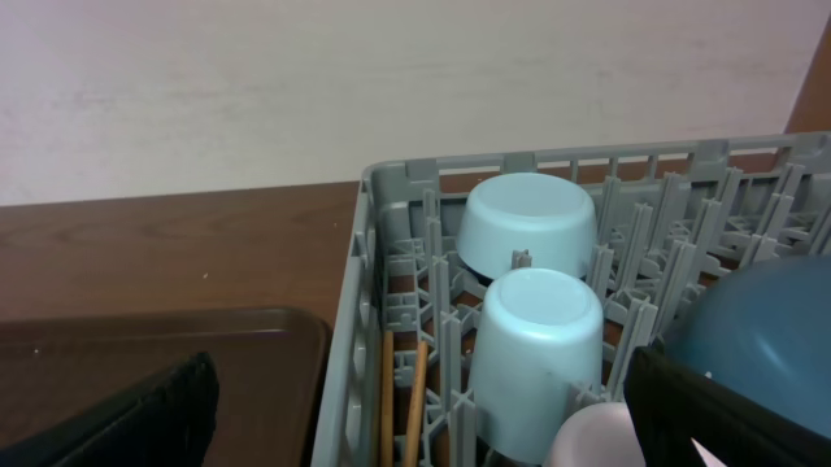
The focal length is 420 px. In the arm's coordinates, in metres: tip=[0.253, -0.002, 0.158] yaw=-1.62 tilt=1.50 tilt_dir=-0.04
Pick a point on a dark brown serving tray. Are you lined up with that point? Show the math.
Dark brown serving tray: pixel (73, 361)
Where the gripper would land, going straight down: below the picture
Offset right in the picture ≈ -0.286 m
Offset up in the picture ≈ 0.172 m
Picture right, in the arm's axes = (cos(yaw), sin(yaw)) = (cos(-1.62), sin(-1.62)) = (-0.049, -0.999)
Picture up, in the arm's axes = (-sin(yaw), cos(yaw)) = (0.999, -0.049)
Move = offset right × picture right + offset up × picture up = -0.286 × (-0.049, -0.999) + 0.172 × (0.999, -0.049) = (0.186, 0.277) m
Goal = tip + move = (0.253, -0.002) + (0.186, 0.277) = (0.439, 0.275) m
Distance to move = √(0.186² + 0.277²) = 0.334 m
Lined up (within 0.02 m)? 0.334 ≥ 0.02, so no
